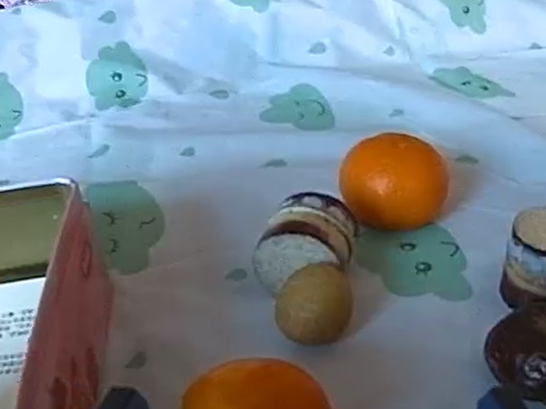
Operator: To place the pink tin box @ <64, 349> at the tan round fruit @ <316, 303>, which direction across the image would it travel, left or right?
Robot: right
Operator: Quick check: is the tan round fruit @ <316, 303> too wide for fingers that open to 40 millimetres? Reply YES or NO.
Robot: NO
